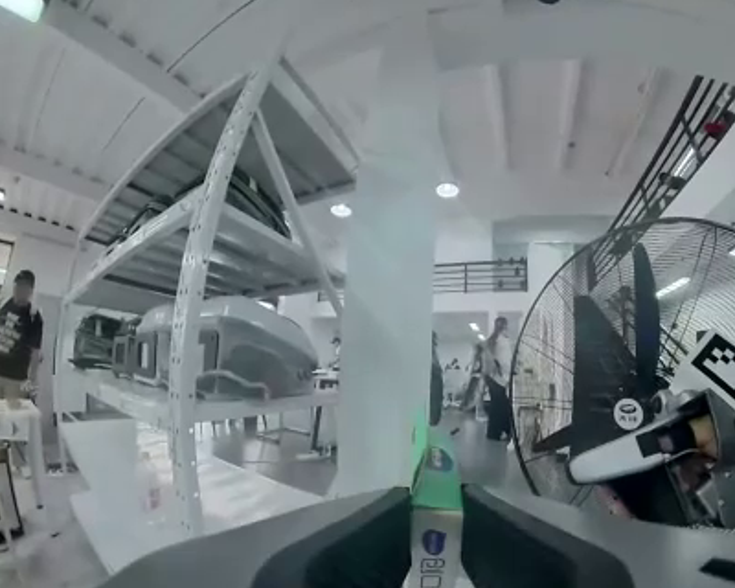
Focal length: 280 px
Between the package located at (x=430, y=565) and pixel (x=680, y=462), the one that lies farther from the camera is pixel (x=680, y=462).
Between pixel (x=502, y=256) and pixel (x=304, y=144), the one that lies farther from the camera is pixel (x=502, y=256).
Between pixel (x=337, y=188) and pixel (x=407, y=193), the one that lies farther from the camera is pixel (x=337, y=188).
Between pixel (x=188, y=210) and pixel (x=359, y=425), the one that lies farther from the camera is pixel (x=359, y=425).
